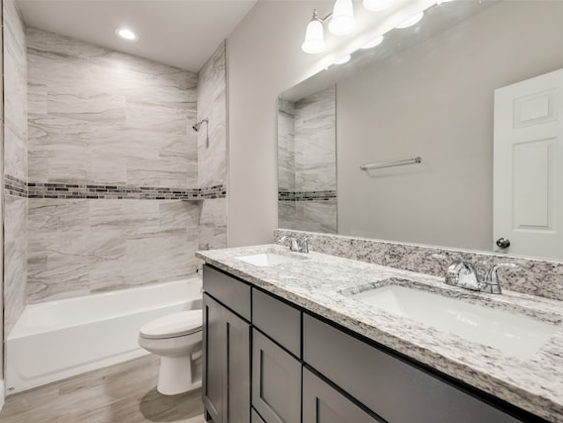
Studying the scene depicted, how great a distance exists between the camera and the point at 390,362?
0.58 meters

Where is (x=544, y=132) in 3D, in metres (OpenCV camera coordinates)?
(0.77, -0.23, 0.80)

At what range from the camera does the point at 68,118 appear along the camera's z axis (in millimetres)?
2539

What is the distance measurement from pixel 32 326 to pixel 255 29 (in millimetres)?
2785

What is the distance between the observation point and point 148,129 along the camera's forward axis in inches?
115

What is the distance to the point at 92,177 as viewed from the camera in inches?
105

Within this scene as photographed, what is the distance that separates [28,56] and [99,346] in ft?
8.13

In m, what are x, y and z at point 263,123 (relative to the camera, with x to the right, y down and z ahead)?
(-0.13, -0.66, 2.08)

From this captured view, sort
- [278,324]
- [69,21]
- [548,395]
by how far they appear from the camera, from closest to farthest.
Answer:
1. [548,395]
2. [278,324]
3. [69,21]

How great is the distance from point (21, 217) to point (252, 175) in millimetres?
1863

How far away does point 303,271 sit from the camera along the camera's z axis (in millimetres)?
1093

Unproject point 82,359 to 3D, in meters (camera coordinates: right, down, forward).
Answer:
(-1.45, 1.08, 2.03)

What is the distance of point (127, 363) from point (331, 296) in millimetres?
2131

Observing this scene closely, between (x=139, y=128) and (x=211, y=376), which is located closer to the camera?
(x=211, y=376)

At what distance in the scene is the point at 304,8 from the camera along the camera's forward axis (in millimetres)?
1656

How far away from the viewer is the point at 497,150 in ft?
3.00

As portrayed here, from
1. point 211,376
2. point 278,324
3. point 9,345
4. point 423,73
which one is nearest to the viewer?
point 278,324

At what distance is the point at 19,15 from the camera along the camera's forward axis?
2169 mm

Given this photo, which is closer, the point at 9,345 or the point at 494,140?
the point at 494,140

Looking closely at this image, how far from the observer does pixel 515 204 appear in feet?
2.87

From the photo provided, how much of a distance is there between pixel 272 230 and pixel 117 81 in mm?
2248

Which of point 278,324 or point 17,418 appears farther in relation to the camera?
point 17,418

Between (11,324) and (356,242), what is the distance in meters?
2.39
